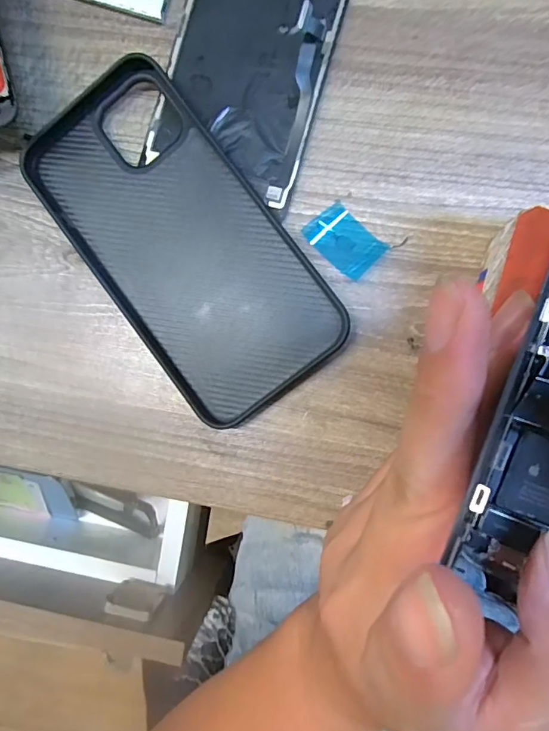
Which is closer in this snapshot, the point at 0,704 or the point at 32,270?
the point at 32,270

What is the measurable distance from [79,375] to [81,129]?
117mm

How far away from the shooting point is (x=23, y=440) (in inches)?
9.15

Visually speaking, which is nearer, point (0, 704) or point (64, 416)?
point (64, 416)

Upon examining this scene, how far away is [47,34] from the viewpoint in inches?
9.29

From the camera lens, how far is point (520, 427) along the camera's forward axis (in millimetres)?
168

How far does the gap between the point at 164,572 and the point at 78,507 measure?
0.387ft

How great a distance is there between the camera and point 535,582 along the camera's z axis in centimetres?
14.6

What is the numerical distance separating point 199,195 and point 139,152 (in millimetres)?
38

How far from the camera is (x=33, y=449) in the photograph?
23.1cm

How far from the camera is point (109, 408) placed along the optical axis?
0.754ft

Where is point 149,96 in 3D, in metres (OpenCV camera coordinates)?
(-0.060, -0.130, 0.231)

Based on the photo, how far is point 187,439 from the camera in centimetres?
22.5

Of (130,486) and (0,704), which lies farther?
(0,704)

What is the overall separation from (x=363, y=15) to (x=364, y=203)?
89mm

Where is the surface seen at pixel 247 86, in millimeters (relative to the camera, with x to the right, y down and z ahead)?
(-13, -131, 225)

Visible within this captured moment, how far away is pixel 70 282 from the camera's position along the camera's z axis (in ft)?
0.76

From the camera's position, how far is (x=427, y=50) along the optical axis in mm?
219

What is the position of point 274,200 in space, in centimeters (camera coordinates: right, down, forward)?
(0.0, -7.7, 22.2)

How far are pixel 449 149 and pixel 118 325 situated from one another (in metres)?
0.17

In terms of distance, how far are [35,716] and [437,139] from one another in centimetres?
123.3
